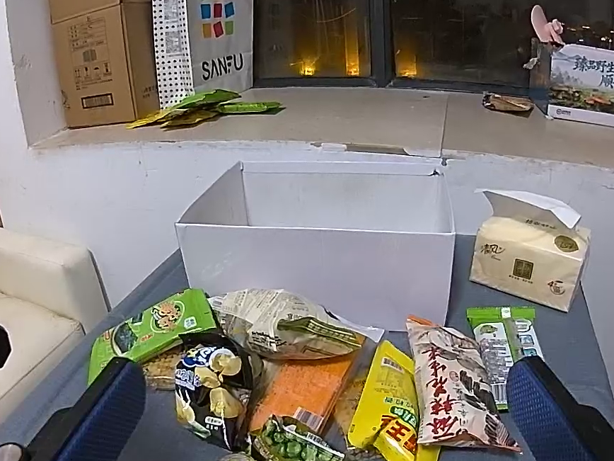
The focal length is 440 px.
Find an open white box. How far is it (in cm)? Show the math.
Position in the image: (322, 263)
Opposite edges: (175, 225), (454, 256)
Apparent size = √((454 - 175)² + (256 - 225)²) = 281 px
Physical size ≈ 28.1 cm
Distance from the camera = focal length · physical size / apparent size = 440 · 28.1 / 281 = 44.0 cm
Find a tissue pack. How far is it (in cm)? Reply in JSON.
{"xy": [530, 253], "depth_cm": 45.2}
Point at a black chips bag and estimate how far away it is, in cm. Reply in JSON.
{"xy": [209, 384], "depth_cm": 31.9}
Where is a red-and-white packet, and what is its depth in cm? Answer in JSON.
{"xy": [453, 391], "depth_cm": 30.6}
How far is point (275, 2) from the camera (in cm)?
108.9
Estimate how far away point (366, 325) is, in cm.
45.5
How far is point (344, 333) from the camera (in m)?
0.335
